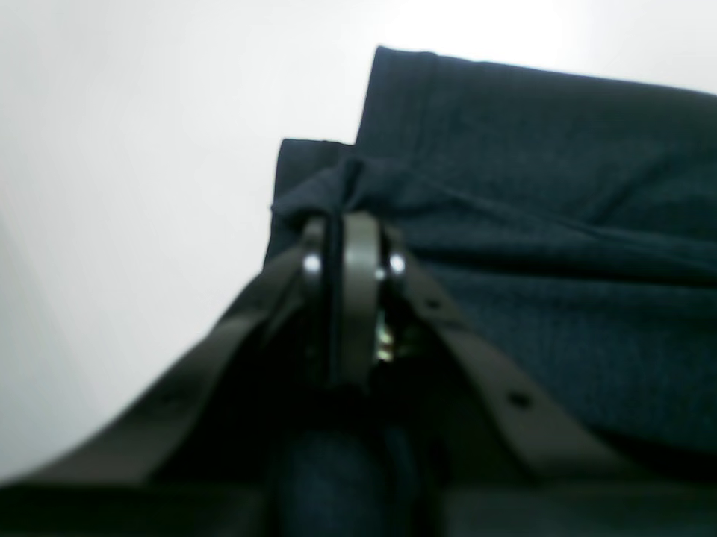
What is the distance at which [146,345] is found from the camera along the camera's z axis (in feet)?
0.56

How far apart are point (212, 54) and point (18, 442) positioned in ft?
0.66

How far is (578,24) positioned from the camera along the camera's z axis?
0.471 ft

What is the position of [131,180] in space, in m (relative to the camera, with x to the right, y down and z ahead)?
(-0.101, -0.039, 0.177)

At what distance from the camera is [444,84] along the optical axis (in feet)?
0.47

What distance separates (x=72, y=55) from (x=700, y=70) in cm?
25.8

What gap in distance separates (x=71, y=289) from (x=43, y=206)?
0.04 metres

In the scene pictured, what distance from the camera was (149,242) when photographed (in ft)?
0.57

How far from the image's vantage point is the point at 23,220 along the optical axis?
189 millimetres

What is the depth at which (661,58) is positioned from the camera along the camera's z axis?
0.448ft

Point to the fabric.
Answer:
[606, 260]

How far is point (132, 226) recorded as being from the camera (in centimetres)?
17.6

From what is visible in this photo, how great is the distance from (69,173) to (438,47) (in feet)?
0.56

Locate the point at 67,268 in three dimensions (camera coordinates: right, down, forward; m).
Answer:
(-0.135, 0.000, 0.183)

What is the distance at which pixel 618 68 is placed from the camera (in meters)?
0.14
